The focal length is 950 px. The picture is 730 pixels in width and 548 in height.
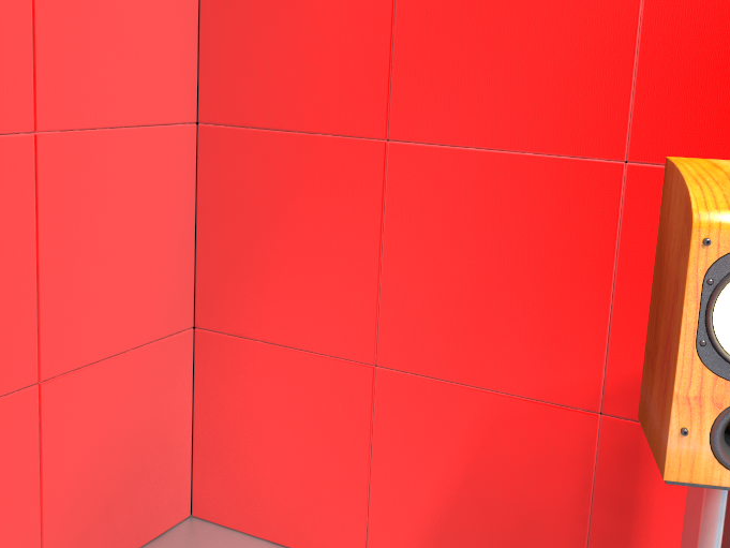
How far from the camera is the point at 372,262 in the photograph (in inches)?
81.6

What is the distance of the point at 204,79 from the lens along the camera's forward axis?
219cm

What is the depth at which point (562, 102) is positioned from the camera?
182cm

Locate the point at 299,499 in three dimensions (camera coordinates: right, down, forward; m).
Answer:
(-0.16, 0.53, 2.28)

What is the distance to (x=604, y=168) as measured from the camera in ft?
5.92

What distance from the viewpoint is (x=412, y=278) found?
6.67 ft

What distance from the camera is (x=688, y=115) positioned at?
1.72 metres

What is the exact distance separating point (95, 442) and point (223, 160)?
2.28ft

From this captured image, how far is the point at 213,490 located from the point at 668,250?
145 cm

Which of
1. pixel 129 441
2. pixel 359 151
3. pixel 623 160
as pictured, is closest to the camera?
pixel 623 160

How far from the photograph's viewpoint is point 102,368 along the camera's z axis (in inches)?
81.2

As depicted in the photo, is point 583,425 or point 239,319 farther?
point 239,319

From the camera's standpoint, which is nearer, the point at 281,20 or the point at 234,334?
the point at 281,20

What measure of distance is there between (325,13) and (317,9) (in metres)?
0.02

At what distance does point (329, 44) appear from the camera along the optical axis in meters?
2.03

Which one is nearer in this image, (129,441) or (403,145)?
(403,145)

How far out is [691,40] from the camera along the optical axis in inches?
66.5

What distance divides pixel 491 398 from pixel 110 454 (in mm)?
854

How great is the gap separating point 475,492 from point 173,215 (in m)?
0.92

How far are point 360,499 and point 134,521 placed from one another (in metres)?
0.54

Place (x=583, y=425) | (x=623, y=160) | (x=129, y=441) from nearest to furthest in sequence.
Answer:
(x=623, y=160) → (x=583, y=425) → (x=129, y=441)

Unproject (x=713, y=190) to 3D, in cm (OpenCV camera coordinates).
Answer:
(45, -11, 122)

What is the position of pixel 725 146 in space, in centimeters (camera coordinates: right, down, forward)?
(64, -23, 170)
